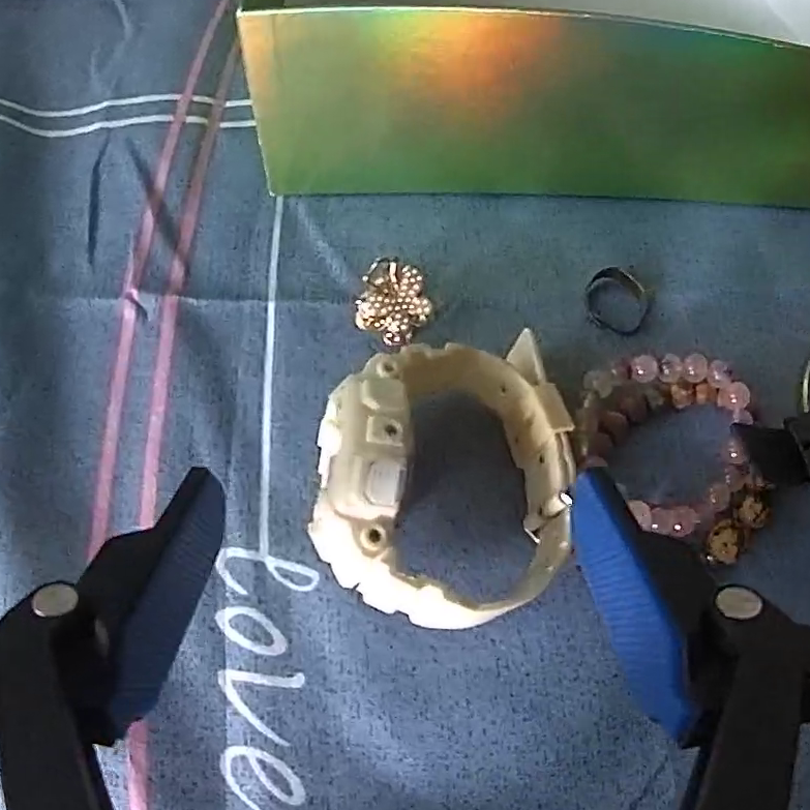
Question: Does the gold flower charm located at <391, 306> come in narrower than 5 centimetres?
Options: Yes | No
Answer: Yes

Question: is the gold flower charm located at <391, 306> down or up from the shiny green box located at <466, 12> in the frame
Options: down | up
Answer: down

